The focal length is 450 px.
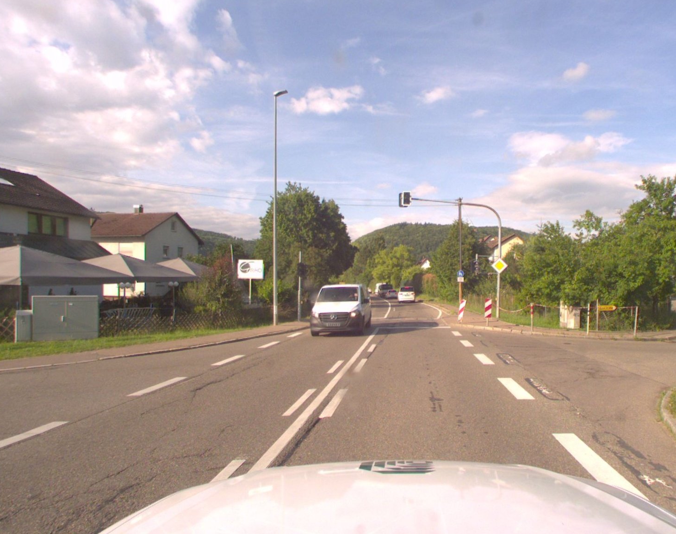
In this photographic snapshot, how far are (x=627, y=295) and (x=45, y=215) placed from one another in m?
34.6

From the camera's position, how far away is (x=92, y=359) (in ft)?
41.3

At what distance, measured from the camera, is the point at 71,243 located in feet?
111

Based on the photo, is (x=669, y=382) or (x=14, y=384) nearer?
(x=669, y=382)

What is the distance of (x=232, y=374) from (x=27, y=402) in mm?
3152

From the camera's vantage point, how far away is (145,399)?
718 cm

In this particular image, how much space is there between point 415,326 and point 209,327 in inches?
359

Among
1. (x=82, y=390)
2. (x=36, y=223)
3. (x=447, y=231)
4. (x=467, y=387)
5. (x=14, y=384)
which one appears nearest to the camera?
(x=467, y=387)

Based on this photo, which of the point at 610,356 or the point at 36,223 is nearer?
the point at 610,356

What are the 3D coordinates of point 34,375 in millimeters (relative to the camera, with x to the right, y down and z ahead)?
(-6520, 2371, 10553)

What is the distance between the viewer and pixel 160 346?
14.2 m

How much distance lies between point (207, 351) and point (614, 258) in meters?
15.6

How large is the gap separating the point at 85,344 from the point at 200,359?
5.04 meters

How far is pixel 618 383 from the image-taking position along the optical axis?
6.88m

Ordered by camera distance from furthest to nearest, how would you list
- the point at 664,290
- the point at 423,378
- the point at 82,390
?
the point at 664,290 → the point at 82,390 → the point at 423,378

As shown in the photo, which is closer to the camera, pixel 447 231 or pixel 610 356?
pixel 610 356

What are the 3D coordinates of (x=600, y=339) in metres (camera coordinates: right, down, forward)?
(8.98, 2.44, 14.21)

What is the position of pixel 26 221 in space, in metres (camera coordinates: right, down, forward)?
(-19.35, -2.76, 31.20)

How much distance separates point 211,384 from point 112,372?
3.42 meters

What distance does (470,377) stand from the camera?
24.6 ft

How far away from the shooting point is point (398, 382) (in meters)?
7.25

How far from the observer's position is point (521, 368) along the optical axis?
27.1 feet

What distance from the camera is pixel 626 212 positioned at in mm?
18483
